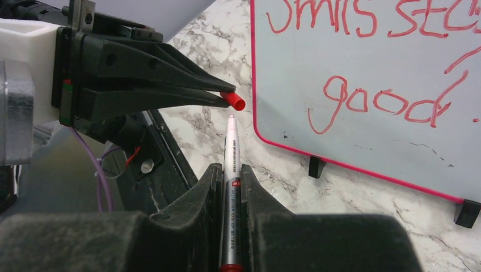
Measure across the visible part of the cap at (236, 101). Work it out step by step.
Physical size: about 2.2 cm
Endpoints: (227, 92), (243, 109)
Apparent size = sqrt((243 - 227)^2 + (109 - 92)^2) = 23 px
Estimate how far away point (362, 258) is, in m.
0.031
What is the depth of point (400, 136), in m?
0.255
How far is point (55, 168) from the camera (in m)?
0.606
